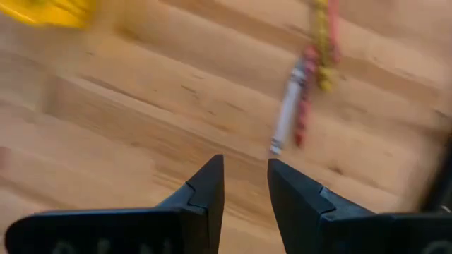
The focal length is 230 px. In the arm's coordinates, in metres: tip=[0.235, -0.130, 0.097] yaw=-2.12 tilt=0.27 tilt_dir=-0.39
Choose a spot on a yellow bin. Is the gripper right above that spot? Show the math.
Yellow bin: pixel (38, 13)
Spot straight below the gripper: (246, 135)
Error right in the picture ≈ -0.144 m
Error up in the picture ≈ 0.091 m
Picture right, in the arm's axes = (cos(yaw), sin(yaw)) = (cos(-2.12), sin(-2.12)) = (-0.522, -0.853)
Picture up, in the arm's axes = (-sin(yaw), cos(yaw)) = (0.853, -0.522)
Move = error right * picture right + error up * picture up = -0.144 * (-0.522, -0.853) + 0.091 * (0.853, -0.522) = (0.153, 0.075) m
Target = tip + move = (0.235, -0.130) + (0.153, 0.075) = (0.388, -0.055) m
Length of the move = sqrt(0.153^2 + 0.075^2) = 0.170 m
Lined up (within 0.02 m)? 0.170 >= 0.02, so no
